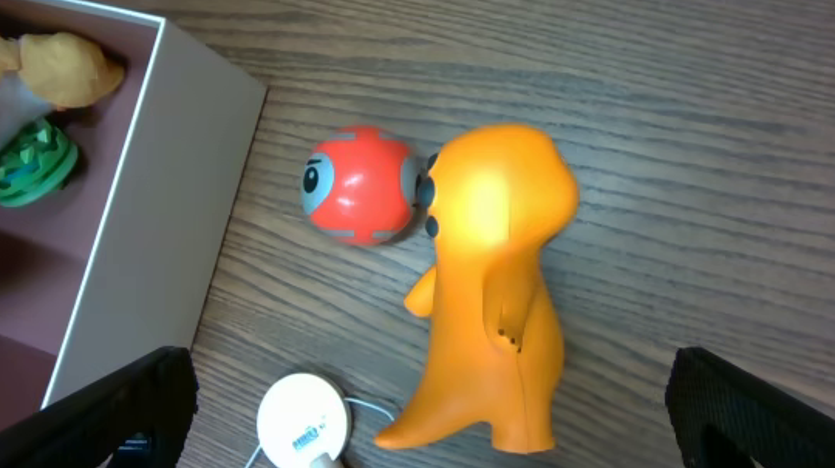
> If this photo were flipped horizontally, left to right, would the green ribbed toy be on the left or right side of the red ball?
right
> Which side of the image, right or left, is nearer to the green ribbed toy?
left
